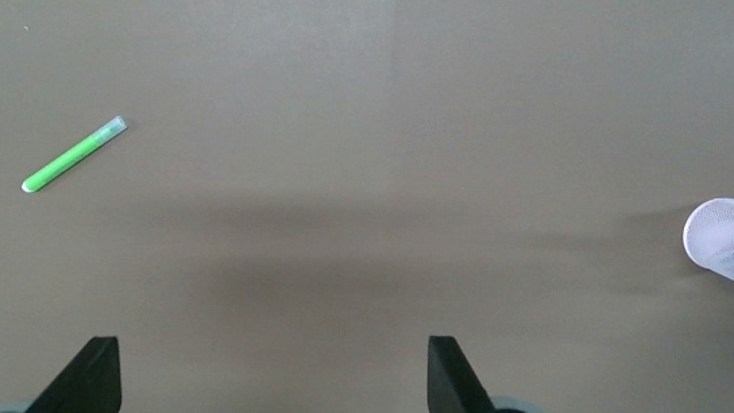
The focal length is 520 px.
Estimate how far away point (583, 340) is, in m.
0.59
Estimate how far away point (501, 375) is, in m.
0.60
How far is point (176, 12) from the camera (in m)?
0.54
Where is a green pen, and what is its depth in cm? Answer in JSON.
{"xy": [73, 155], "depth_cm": 55.8}
